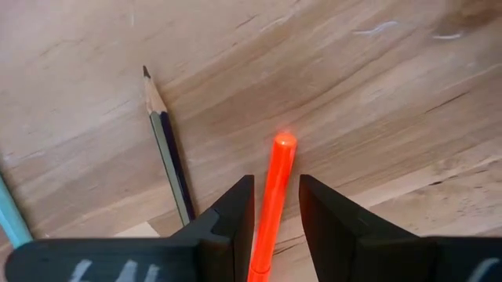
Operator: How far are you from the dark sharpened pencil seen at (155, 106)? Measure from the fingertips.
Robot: around 6.0 cm
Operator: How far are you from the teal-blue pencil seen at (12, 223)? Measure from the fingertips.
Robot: around 13.1 cm
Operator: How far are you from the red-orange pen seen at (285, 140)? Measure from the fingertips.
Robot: around 1.9 cm
